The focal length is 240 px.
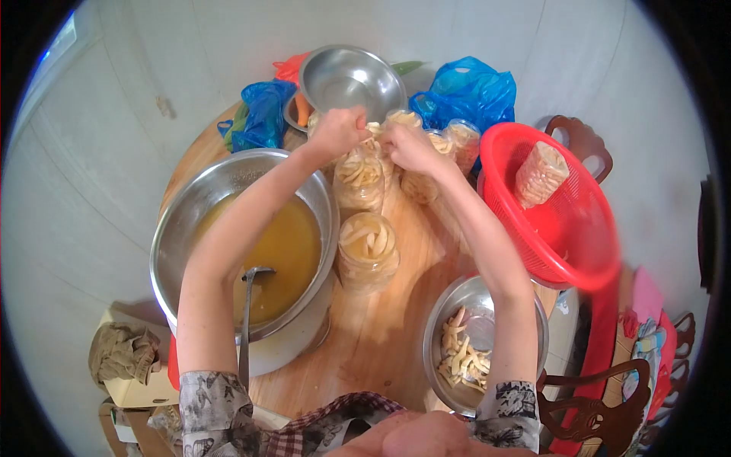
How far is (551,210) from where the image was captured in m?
0.484

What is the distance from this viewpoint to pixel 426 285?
0.459m

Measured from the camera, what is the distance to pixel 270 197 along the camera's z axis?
0.289 m

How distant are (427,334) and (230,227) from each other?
1.060ft

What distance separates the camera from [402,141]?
339mm

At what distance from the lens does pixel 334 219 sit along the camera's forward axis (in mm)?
368

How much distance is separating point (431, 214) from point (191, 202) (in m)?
0.557

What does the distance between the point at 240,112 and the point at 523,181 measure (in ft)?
3.099

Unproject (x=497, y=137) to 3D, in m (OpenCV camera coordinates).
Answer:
(0.309, -0.212, 0.421)

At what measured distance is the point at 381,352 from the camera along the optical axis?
1.309ft

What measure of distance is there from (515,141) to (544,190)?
14.5cm

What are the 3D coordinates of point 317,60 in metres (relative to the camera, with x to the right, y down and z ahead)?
(-0.108, -0.464, 0.499)

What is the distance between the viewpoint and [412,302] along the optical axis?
1.450 feet

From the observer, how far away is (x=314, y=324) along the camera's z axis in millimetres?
398

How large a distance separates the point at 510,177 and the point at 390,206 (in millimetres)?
377

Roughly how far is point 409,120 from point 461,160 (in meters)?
0.153

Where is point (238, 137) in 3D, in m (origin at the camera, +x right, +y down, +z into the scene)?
(-0.314, -0.255, 0.526)

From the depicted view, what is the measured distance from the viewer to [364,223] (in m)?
0.346
